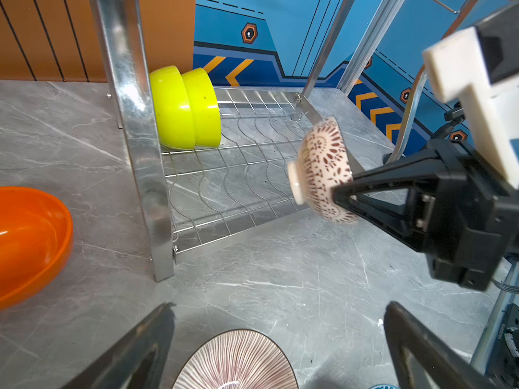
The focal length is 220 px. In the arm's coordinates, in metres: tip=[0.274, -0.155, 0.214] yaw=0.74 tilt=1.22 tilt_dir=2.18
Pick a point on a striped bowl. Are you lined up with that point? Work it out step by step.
Striped bowl: pixel (235, 363)
Where the gripper would land if lowered vertically: (221, 360)
Gap right in the image ≈ 0.015 m
Gap up in the image ≈ -0.001 m
Image right, in the arm's axes = (cos(yaw), sin(yaw)) = (cos(0.74), sin(0.74)) = (0.738, 0.674)
Image up, in the arm's axes = (-sin(yaw), cos(yaw)) = (-0.674, 0.738)
Move = gap right × image right + gap up × image up = 0.015 × (0.738, 0.674) + (-0.001) × (-0.674, 0.738) = (0.012, 0.009) m
New position = tip + move = (0.274, -0.155) + (0.012, 0.009) = (0.286, -0.146) m
Distance to move = √(0.012² + 0.009²) = 0.015 m
Lined up (within 0.02 m)? 0.015 < 0.02, so yes
